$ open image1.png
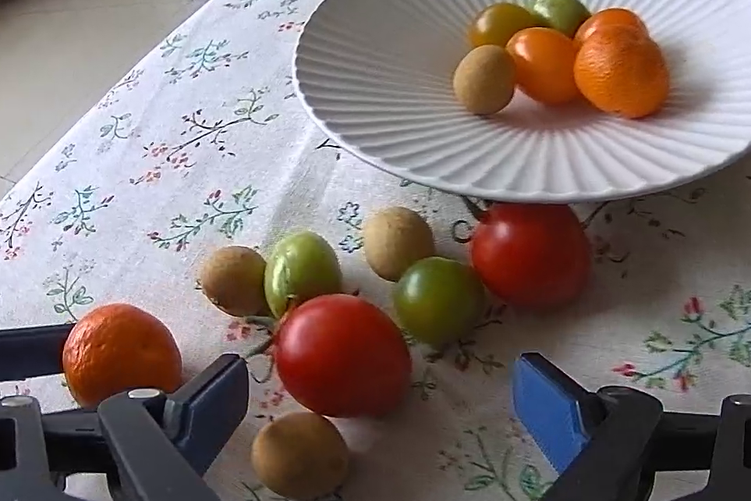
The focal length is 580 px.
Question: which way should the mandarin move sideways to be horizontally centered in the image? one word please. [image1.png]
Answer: Right.

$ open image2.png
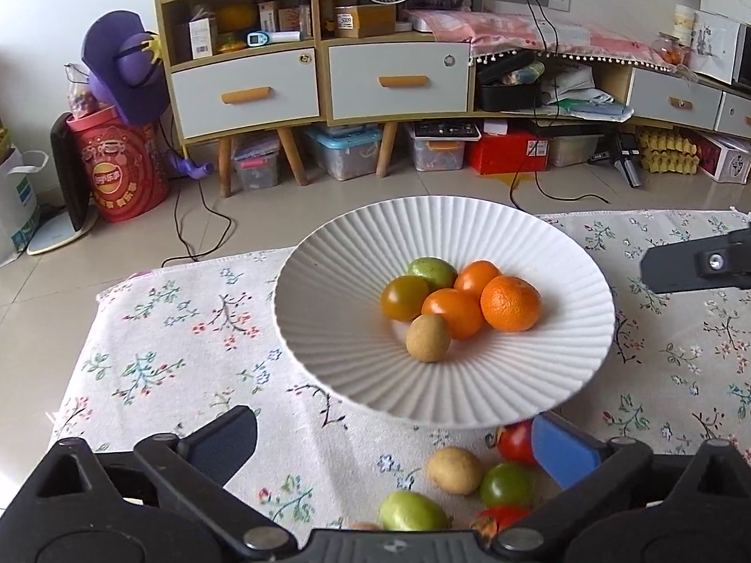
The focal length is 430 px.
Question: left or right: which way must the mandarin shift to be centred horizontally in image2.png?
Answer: Left.

